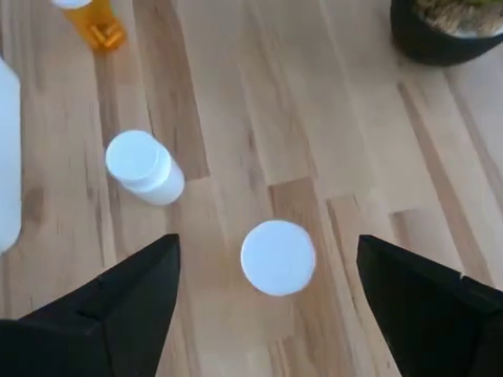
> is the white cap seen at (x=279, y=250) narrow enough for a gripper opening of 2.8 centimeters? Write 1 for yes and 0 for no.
0
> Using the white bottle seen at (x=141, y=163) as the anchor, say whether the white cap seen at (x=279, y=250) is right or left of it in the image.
right
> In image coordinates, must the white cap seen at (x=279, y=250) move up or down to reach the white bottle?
up
